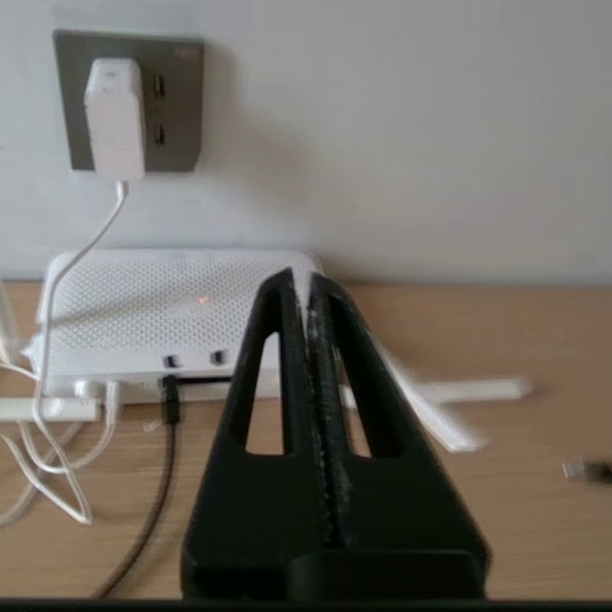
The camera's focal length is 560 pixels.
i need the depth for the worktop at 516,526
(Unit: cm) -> 31.8 centimeters
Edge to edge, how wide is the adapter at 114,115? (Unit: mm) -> 32 millimeters
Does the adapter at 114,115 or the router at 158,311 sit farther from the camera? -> the router
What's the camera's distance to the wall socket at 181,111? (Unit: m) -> 0.342 meters
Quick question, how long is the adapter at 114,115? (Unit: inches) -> 2.7 inches
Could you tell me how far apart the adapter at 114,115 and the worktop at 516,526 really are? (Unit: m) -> 0.326 meters
